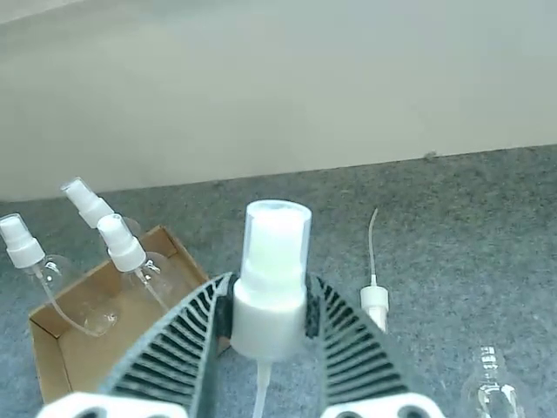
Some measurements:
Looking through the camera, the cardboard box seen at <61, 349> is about thirty-nine centimetres away.
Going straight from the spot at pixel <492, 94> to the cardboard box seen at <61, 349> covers forty-nine centimetres.
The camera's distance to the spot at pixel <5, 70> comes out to forty-four centimetres.
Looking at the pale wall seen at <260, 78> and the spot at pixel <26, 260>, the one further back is the pale wall seen at <260, 78>.
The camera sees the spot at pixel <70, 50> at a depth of forty-one centimetres.
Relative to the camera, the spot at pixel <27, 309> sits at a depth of forty-five centimetres.
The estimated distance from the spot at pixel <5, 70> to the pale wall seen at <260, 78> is twenty-nine centimetres.
